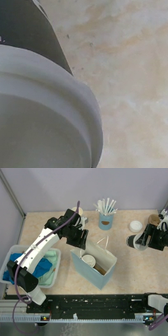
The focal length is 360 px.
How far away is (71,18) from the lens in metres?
0.43

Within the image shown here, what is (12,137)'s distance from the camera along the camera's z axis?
116 millimetres

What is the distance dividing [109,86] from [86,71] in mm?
32

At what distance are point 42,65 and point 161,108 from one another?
0.31 meters

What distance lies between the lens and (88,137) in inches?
4.99

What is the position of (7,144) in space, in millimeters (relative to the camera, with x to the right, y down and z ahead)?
(-26, 20, 117)

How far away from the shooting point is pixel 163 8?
40.8 cm

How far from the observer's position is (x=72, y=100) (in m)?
0.12

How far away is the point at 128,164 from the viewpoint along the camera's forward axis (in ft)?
1.38

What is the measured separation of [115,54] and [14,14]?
26.9 cm

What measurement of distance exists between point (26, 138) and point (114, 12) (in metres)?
0.32

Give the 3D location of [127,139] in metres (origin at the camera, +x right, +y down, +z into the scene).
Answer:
(0.047, 0.064, 0.420)

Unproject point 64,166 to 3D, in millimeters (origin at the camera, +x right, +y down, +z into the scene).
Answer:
(-7, 29, 126)

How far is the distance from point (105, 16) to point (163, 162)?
17.4 cm

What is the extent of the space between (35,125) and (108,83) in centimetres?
30.9

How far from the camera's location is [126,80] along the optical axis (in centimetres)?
41.8

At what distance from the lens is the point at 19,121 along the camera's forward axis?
11.4 centimetres

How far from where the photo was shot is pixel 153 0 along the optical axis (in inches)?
16.13
